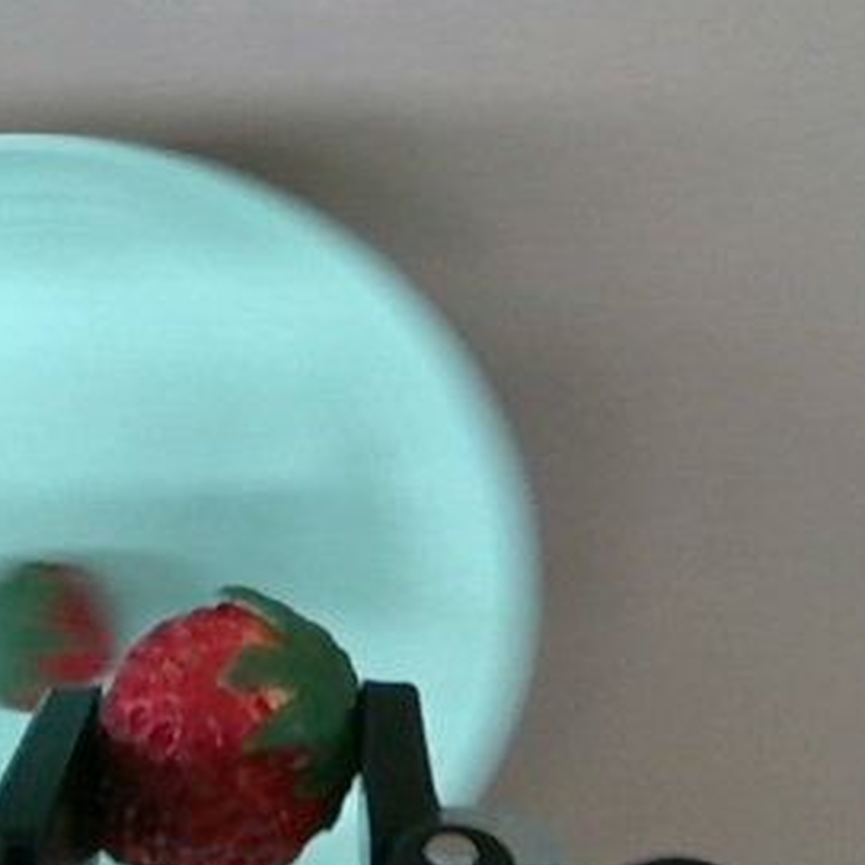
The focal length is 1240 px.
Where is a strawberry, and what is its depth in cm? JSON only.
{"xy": [234, 697], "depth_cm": 14.3}
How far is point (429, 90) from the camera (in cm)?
25.8
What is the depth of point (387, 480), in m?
0.263
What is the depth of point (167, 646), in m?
0.149
